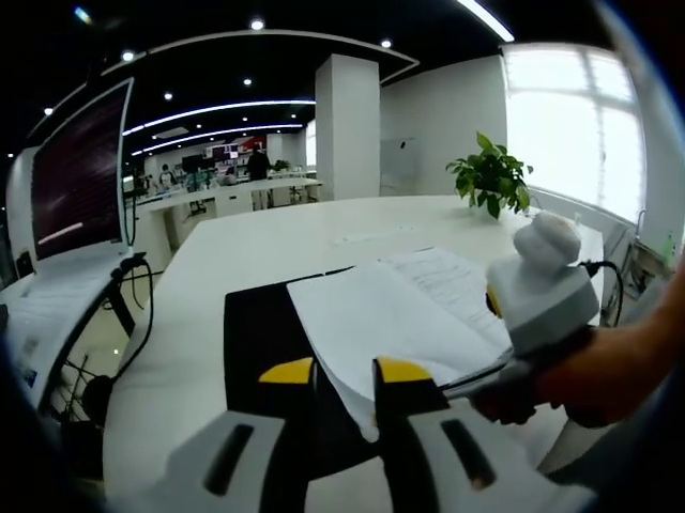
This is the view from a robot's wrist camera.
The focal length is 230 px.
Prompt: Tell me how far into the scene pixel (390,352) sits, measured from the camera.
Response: 23.2 centimeters

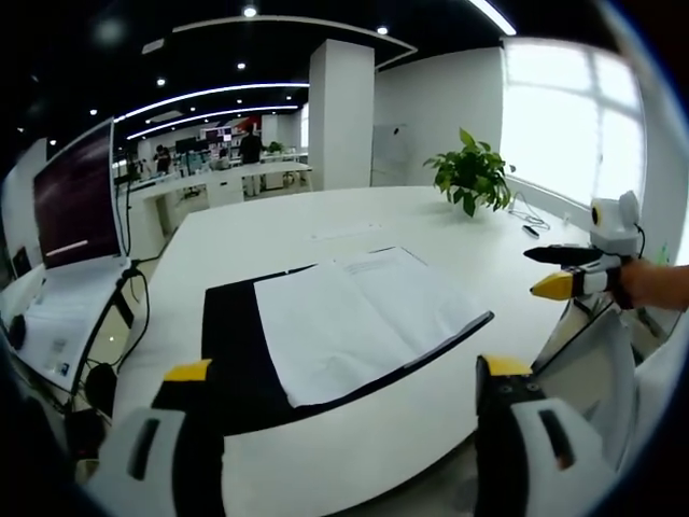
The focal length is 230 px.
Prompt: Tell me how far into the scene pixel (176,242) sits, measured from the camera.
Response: 61.9 centimeters

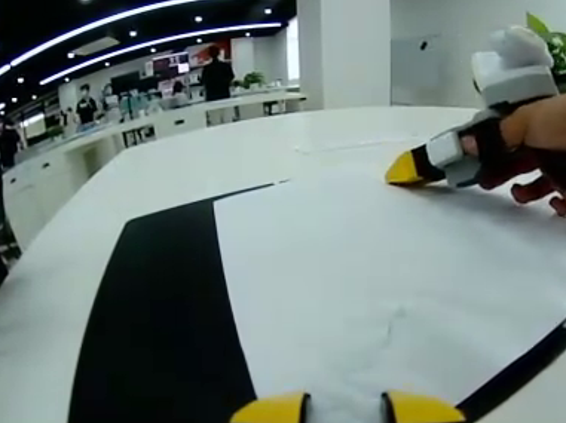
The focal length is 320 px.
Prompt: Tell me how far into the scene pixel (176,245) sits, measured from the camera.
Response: 26.1 centimeters

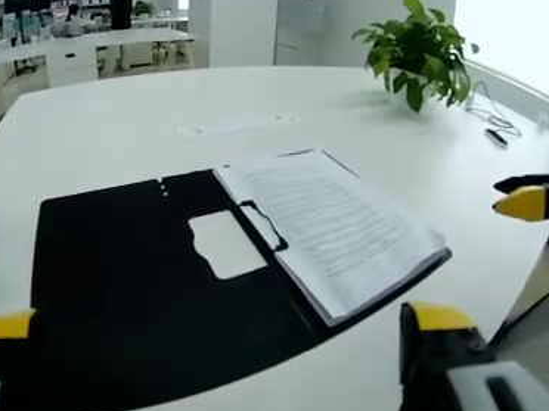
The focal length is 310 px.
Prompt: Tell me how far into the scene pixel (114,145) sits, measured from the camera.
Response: 51.4 centimeters

